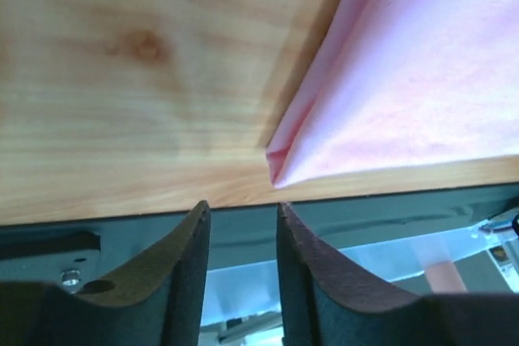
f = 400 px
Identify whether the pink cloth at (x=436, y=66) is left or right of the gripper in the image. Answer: right
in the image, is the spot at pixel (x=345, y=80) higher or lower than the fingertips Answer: higher
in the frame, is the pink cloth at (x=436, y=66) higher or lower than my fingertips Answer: higher
